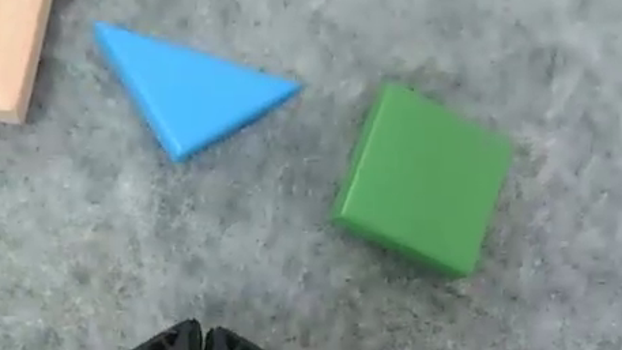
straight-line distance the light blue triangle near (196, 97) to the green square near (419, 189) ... 5.6 centimetres
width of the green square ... 3.6 centimetres
